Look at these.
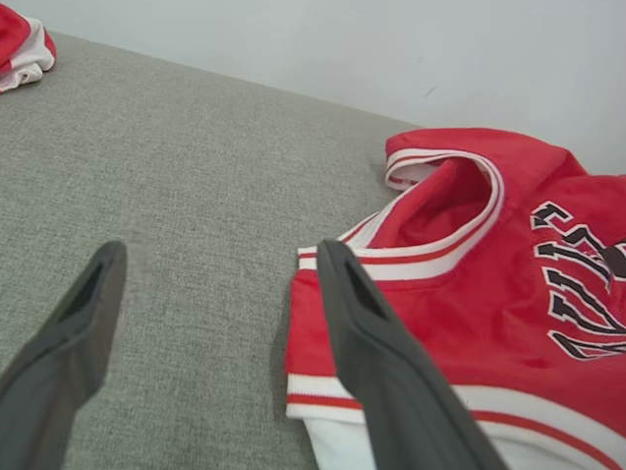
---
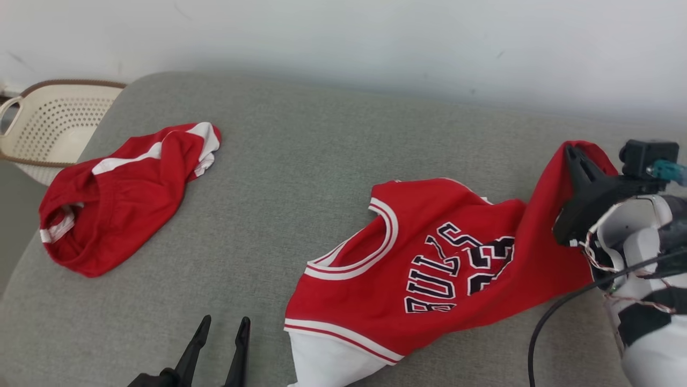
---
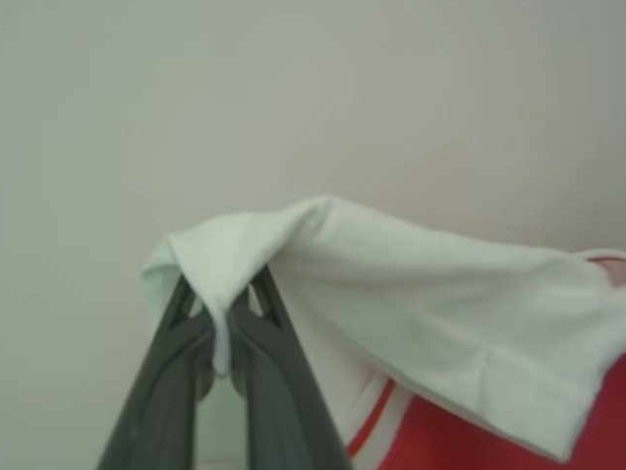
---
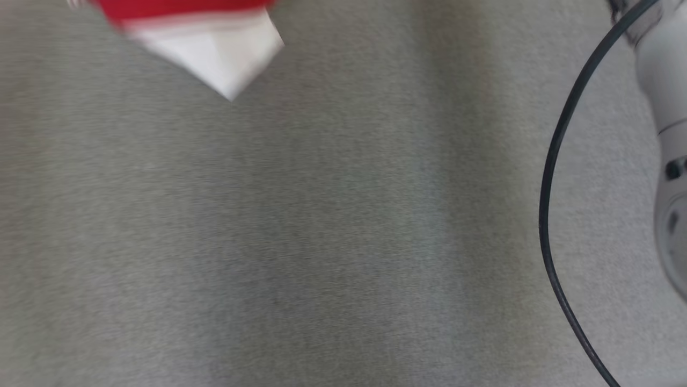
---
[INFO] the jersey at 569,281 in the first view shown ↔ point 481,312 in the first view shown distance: 56 millimetres
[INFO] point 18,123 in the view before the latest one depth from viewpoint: 228 millimetres
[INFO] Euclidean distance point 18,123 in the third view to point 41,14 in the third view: 59 millimetres
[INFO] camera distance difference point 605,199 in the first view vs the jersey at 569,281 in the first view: 79 millimetres
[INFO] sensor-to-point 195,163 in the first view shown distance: 266 millimetres
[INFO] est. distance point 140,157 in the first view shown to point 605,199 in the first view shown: 301 millimetres
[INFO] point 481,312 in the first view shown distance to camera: 247 millimetres
